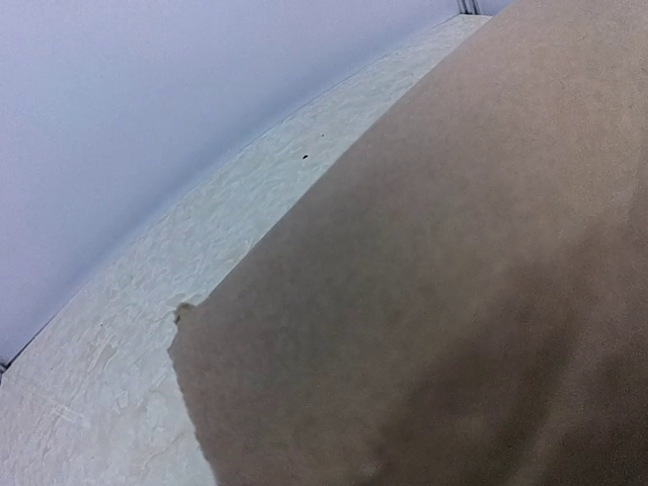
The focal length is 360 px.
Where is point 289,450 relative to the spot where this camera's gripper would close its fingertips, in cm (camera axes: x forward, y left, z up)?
(3.7, 1.6, -3.5)

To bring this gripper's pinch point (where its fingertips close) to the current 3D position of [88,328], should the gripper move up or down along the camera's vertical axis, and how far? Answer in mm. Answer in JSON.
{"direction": "down", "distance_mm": 58}

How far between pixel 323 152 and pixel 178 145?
0.240 metres

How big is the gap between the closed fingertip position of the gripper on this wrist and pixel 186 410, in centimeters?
19.7

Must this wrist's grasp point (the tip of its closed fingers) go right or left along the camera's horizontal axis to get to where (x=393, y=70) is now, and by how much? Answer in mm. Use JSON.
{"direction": "right", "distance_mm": 99}

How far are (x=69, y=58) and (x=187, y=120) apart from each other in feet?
0.671

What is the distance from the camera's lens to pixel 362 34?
542mm

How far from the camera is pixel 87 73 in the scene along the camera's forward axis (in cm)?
37.2

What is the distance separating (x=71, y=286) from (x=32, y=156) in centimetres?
22.5

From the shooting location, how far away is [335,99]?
483mm

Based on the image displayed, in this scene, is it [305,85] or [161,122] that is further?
[305,85]

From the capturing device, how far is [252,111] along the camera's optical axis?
0.524m

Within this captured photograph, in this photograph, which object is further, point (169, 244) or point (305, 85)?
point (305, 85)

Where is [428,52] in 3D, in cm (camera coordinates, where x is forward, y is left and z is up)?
(48.0, -15.9, 29.4)

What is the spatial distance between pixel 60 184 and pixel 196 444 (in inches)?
16.75

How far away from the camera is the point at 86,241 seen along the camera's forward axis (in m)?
0.478

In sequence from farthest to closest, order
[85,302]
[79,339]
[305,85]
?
[305,85]
[85,302]
[79,339]

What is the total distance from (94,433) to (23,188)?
1.198 ft

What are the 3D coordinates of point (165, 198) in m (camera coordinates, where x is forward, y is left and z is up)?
(0.519, 0.249, 0.070)

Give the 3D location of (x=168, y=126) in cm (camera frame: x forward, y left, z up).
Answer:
(46.9, 22.9, 17.2)

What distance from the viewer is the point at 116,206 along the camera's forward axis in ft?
1.578

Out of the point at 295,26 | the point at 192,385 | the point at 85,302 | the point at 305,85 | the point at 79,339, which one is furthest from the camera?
the point at 305,85

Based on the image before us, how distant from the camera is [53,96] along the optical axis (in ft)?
1.179

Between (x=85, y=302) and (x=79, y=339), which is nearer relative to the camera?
(x=79, y=339)

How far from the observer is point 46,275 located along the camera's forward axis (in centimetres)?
46.0

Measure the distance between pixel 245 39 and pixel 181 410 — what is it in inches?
18.98

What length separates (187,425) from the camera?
0.230m
